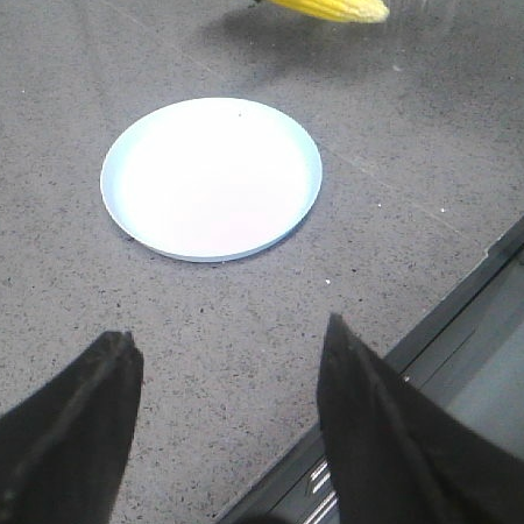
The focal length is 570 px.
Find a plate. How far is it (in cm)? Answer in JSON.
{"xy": [210, 179], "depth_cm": 49.0}
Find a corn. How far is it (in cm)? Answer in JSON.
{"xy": [360, 8], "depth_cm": 46.9}
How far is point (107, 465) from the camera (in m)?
0.099
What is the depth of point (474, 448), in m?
0.077
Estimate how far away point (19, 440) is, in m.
0.076
